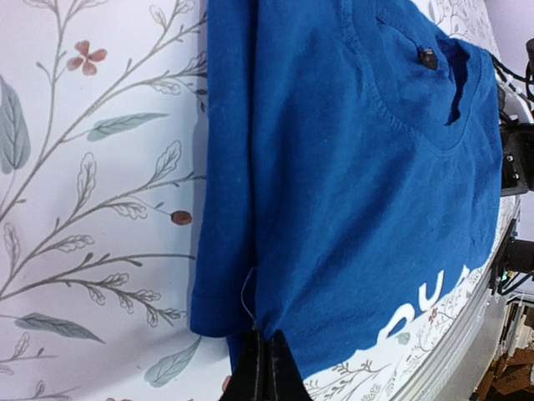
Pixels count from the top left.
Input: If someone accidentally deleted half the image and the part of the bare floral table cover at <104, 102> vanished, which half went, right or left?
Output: left
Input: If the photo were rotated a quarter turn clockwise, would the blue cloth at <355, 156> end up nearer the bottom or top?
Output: bottom
